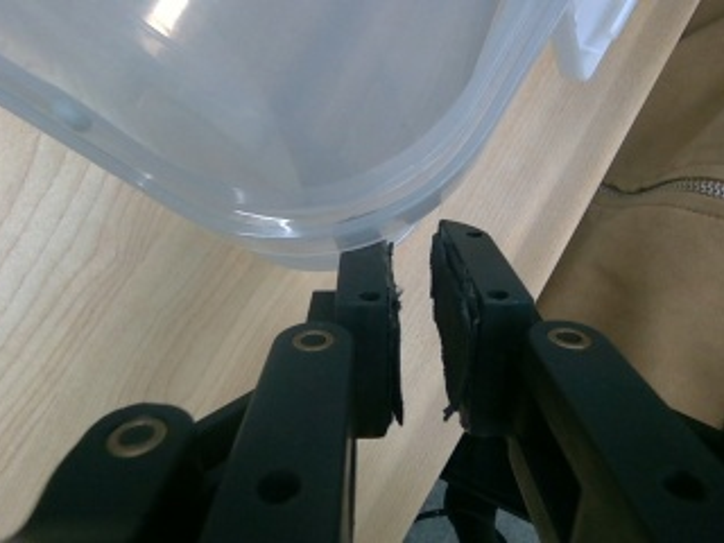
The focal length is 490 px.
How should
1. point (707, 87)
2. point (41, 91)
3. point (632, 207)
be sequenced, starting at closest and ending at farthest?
point (41, 91) → point (632, 207) → point (707, 87)

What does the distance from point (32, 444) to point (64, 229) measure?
0.094 meters

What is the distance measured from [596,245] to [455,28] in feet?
0.428

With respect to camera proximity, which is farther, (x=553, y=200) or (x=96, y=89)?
(x=553, y=200)

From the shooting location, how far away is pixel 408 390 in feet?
0.790

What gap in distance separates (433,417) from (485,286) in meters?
0.173

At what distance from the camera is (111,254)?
0.220m

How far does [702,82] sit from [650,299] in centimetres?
14.2

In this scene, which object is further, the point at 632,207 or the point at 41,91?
the point at 632,207

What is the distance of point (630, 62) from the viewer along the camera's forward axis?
0.260m

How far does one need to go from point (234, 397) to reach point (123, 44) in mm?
166

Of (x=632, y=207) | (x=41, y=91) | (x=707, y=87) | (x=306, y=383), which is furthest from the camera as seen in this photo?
(x=707, y=87)

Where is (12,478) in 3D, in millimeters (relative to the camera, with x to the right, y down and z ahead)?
(-151, 89, 214)

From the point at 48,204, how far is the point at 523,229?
0.728ft

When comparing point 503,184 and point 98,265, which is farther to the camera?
point 503,184

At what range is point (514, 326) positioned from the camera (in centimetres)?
8.1

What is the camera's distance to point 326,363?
0.233ft

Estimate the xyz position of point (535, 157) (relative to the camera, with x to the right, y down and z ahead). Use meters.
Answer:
(0.090, -0.059, 0.251)

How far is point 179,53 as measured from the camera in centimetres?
22.4

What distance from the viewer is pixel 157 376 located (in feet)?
0.731

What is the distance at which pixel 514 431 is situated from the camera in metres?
0.083

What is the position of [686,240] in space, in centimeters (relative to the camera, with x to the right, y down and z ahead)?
(14.5, -1.4, 21.5)

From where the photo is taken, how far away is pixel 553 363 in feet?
0.222
